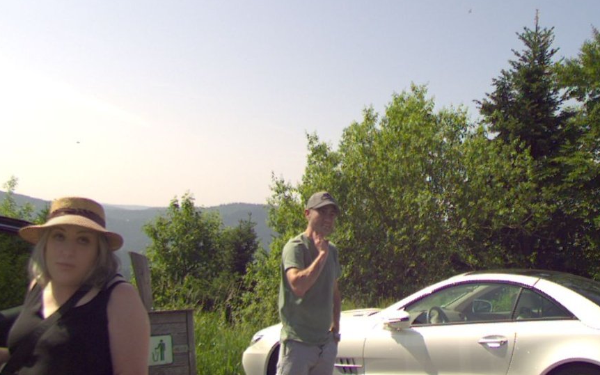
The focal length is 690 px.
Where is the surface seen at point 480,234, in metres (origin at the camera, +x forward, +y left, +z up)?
(19.76, -5.29, -1.31)

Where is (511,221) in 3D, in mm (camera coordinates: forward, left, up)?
(19014, -5960, -918)

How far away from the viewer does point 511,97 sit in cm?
2075

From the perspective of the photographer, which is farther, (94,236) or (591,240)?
(591,240)

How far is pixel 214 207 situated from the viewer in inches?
1250

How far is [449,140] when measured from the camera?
61.5ft

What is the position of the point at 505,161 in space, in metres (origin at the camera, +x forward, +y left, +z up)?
(18.08, -5.46, 0.65)

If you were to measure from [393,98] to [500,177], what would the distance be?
13.5ft

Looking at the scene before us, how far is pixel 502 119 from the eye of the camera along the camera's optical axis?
2101 centimetres

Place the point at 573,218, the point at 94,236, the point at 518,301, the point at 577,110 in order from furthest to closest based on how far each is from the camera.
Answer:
the point at 577,110 > the point at 573,218 > the point at 518,301 > the point at 94,236

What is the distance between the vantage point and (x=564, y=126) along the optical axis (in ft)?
66.4

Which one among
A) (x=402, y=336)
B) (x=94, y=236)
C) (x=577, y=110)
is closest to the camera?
(x=94, y=236)

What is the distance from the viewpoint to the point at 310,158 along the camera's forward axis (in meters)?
20.0

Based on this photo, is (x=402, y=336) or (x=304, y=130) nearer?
(x=402, y=336)

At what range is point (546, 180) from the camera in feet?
66.2

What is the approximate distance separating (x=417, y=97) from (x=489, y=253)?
4.71 meters

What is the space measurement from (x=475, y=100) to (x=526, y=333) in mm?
17704

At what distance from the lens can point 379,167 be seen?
21.7 meters

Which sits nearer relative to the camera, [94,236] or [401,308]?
[94,236]

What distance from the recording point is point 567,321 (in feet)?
16.1

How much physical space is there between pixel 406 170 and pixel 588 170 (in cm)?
489

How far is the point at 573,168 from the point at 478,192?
3.35 meters

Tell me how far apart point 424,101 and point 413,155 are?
178 centimetres
